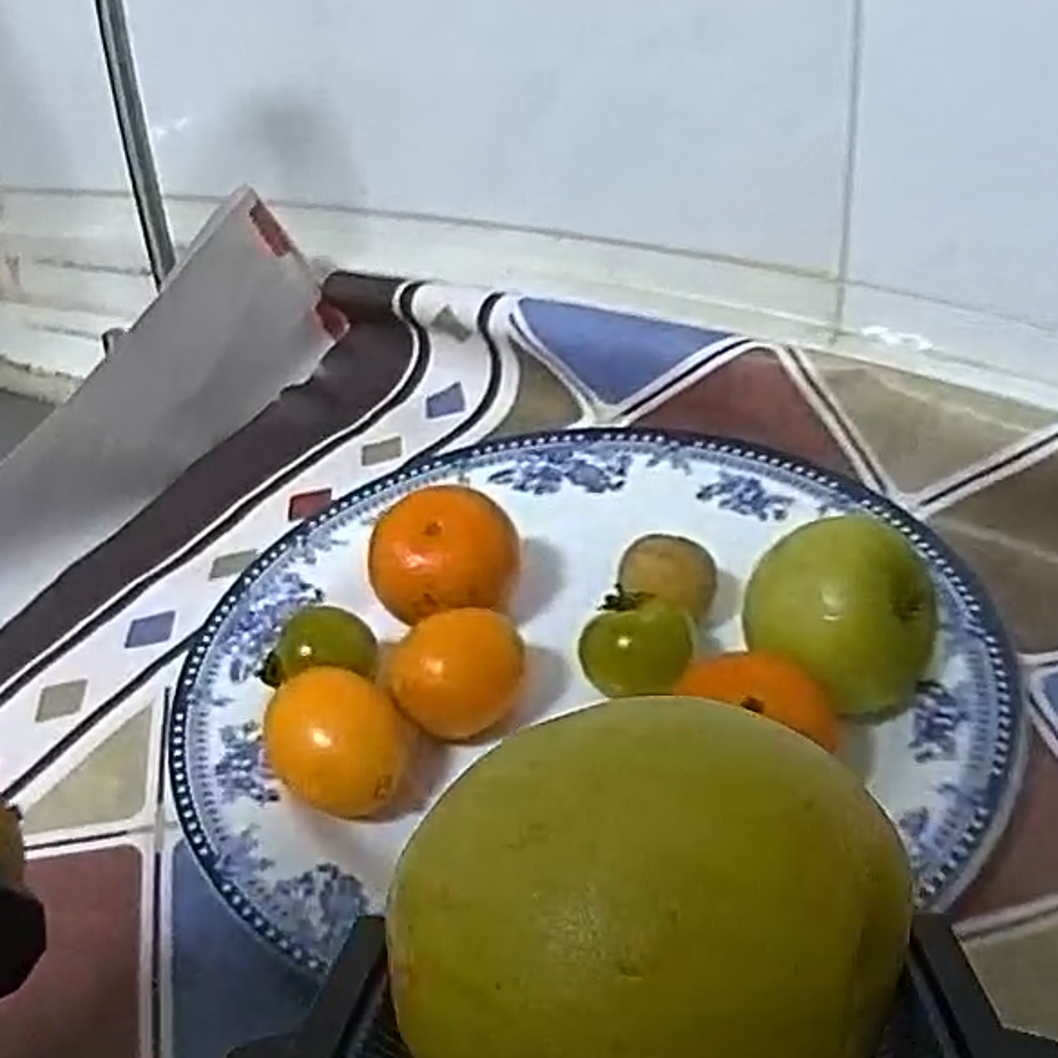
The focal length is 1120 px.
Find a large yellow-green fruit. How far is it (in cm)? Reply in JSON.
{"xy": [647, 924], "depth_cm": 8.8}
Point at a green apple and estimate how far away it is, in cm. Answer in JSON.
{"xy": [837, 596], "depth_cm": 26.0}
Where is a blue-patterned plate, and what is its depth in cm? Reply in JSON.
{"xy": [294, 875], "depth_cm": 23.7}
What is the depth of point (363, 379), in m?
0.42
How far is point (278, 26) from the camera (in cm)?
38.4
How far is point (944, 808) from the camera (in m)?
0.25
